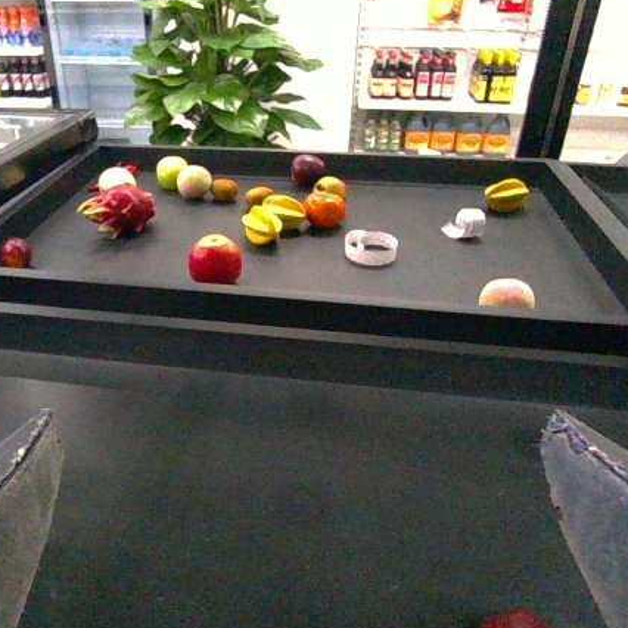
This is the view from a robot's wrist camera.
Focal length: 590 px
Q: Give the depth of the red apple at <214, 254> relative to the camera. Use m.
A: 1.009 metres
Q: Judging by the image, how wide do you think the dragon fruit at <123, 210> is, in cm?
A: 9.4 centimetres
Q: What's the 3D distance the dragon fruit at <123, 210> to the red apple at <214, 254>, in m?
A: 0.269 metres
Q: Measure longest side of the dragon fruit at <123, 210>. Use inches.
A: 5.4 inches
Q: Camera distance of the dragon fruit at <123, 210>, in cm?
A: 117.2 centimetres
